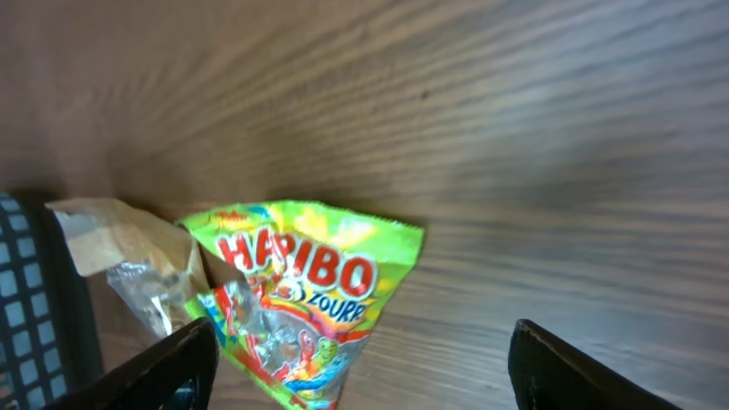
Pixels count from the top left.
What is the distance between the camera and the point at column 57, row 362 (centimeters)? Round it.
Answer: ~44 centimetres
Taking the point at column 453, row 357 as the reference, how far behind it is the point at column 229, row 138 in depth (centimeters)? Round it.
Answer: ~6 centimetres
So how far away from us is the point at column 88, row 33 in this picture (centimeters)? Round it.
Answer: ~36 centimetres
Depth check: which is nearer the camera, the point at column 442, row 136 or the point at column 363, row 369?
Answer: the point at column 442, row 136
